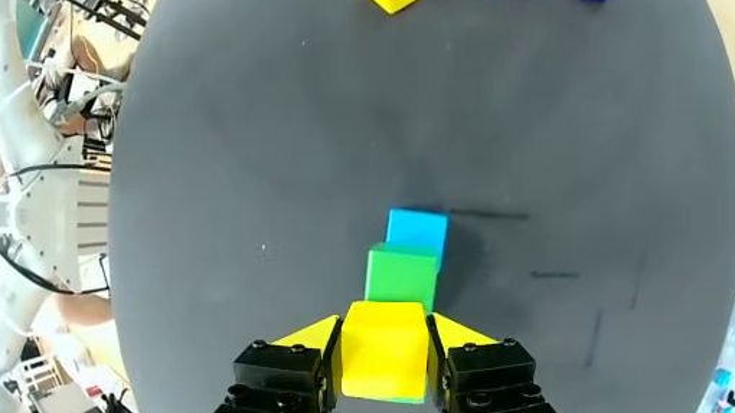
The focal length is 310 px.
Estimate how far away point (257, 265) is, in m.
0.196
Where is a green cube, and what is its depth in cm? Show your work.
Pixel: (401, 269)
Edge pixels: (367, 271), (436, 281)
Size in pixels = sqrt((436 - 367)^2 + (281 - 271)^2) = 70 px
True size ≈ 2.9 cm
Depth = focal length * true size / size in pixels = 310 * 2.9 / 70 = 12.8 cm
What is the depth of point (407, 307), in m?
0.115
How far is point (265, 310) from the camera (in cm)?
19.6
